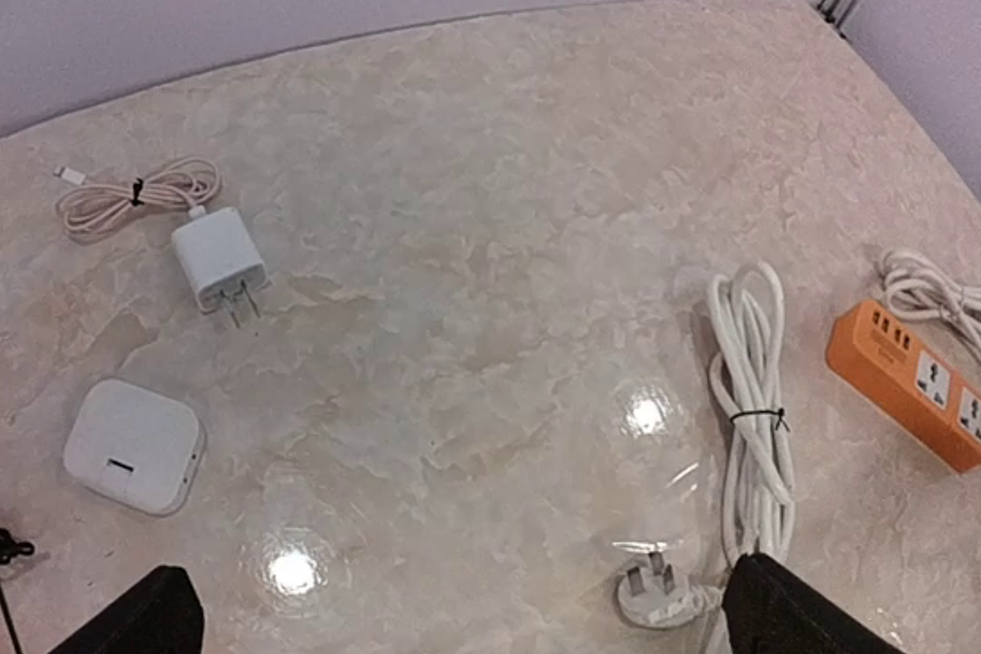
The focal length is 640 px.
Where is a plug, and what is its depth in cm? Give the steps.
Location: (224, 267)
Edges: (187, 280), (255, 246)
Size in pixels = √((255 − 187)² + (280 − 246)²) = 76 px
Actual size ≈ 4.1 cm
Depth = focal length × actual size ÷ size in pixels = 640 × 4.1 ÷ 76 = 34.5 cm
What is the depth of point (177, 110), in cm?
40.3
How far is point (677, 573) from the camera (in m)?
0.276
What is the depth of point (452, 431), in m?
0.322
